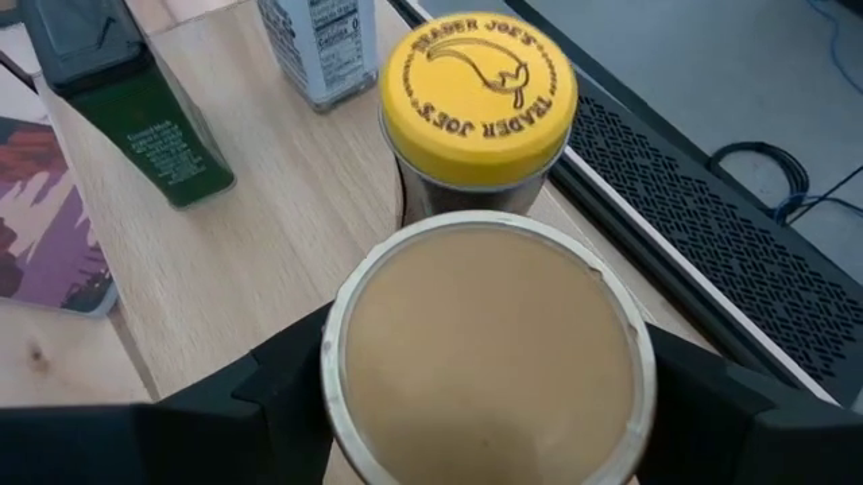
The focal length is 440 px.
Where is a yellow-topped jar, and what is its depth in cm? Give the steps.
Location: (478, 82)
Edge pixels: (384, 108), (576, 94)
Apparent size = √((576 − 384)² + (108 − 94)²) = 193 px
Physical size ≈ 4.6 cm
Distance from the camera = focal length × physical size ÷ apparent size = 440 × 4.6 ÷ 193 = 10.5 cm
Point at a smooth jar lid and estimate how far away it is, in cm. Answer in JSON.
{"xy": [487, 346], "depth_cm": 7.8}
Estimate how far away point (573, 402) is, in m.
0.073
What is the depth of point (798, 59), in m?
1.564
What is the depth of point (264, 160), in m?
0.218
